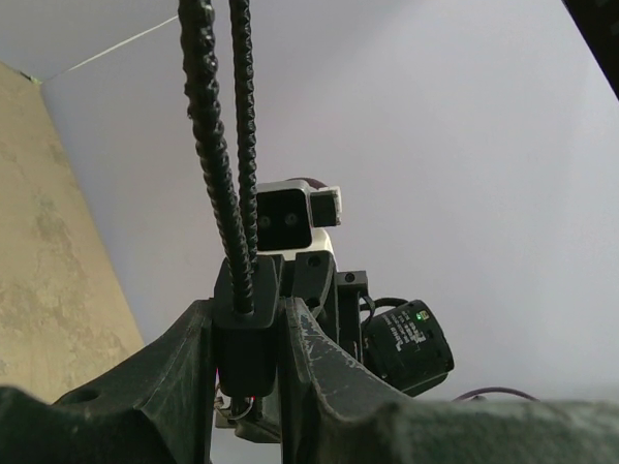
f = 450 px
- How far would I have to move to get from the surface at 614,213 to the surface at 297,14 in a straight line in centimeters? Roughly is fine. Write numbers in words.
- sixty-five centimetres
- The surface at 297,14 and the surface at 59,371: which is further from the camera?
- the surface at 297,14
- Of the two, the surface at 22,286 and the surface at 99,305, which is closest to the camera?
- the surface at 22,286
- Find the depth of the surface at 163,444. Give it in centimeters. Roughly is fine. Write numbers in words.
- seven centimetres
